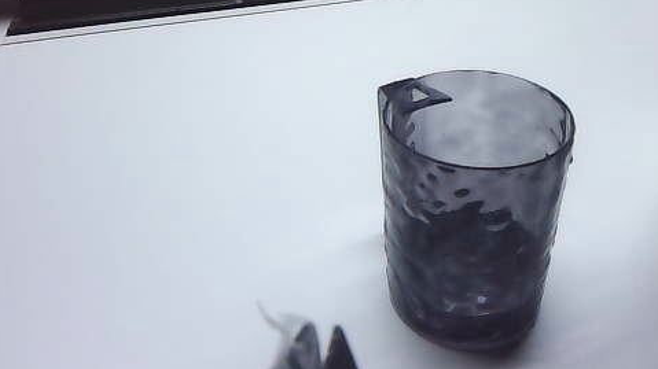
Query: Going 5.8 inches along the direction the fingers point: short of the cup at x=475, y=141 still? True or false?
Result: True
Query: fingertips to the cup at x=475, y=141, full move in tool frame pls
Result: 2.1 inches to the right / 3.2 inches down / 7.3 inches forward
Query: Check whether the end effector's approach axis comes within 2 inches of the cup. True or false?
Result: False
